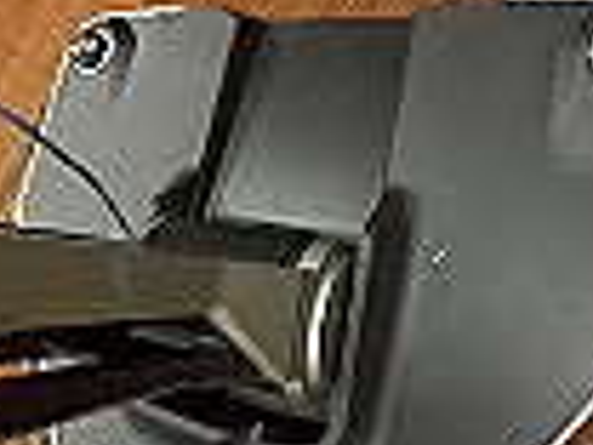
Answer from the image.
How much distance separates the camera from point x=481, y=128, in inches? 16 in
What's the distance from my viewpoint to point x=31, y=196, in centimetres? 60 cm
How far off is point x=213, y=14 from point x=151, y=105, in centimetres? 12 cm
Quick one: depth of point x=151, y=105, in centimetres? 56 cm
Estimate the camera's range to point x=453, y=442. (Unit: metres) 0.37 m
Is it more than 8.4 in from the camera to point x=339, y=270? Yep
